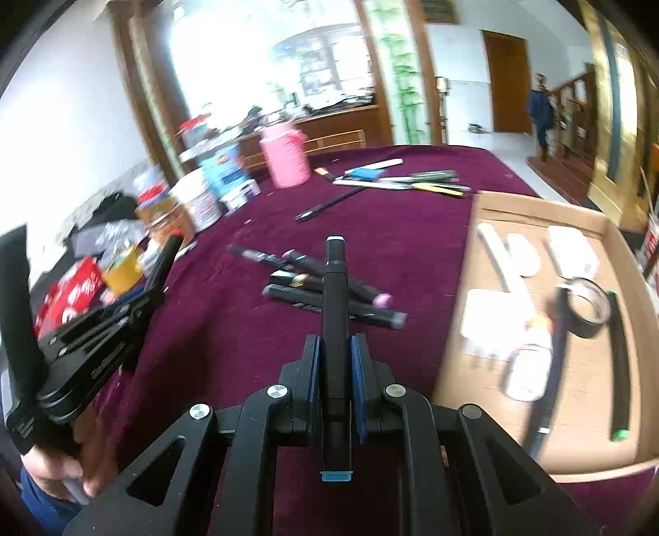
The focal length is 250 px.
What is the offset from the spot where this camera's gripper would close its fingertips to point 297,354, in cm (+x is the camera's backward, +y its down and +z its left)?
(-8.0, 2.8, 3.0)

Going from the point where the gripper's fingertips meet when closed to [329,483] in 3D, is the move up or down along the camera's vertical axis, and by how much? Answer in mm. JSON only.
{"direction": "down", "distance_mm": 95}

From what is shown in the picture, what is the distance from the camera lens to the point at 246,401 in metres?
0.072

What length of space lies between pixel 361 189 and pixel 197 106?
1511 millimetres

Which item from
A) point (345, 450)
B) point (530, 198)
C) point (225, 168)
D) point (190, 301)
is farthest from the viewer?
point (225, 168)

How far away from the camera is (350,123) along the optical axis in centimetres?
101.9

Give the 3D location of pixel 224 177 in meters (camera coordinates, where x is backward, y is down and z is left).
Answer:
(-0.484, -0.219, 0.231)

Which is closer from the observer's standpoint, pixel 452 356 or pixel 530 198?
pixel 452 356

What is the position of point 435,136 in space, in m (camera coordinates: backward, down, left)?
(-1.038, -0.708, -0.522)

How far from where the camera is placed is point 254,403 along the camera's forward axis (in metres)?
0.071

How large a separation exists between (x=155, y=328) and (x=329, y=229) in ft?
0.908

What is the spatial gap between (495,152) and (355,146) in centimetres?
271.8

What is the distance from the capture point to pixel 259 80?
103.7 centimetres

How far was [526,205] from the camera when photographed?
236mm

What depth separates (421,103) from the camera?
100.1 centimetres

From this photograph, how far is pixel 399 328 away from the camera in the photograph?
0.666 ft

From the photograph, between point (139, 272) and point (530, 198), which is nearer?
point (530, 198)

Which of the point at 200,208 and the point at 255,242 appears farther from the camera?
the point at 200,208

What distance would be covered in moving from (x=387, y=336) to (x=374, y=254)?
0.374 ft

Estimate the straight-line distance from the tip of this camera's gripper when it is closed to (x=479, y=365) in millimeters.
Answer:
112

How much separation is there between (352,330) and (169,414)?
0.638ft

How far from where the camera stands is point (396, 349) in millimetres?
191

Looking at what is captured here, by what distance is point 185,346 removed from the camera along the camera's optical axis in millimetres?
241

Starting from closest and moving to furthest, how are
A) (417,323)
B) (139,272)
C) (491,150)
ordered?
(417,323) → (139,272) → (491,150)

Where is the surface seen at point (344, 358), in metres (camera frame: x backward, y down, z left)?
(-0.110, 0.035, -0.006)

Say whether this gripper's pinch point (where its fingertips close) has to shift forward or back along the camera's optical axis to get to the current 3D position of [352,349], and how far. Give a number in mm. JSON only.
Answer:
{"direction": "back", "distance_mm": 20}

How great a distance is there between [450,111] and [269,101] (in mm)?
3722
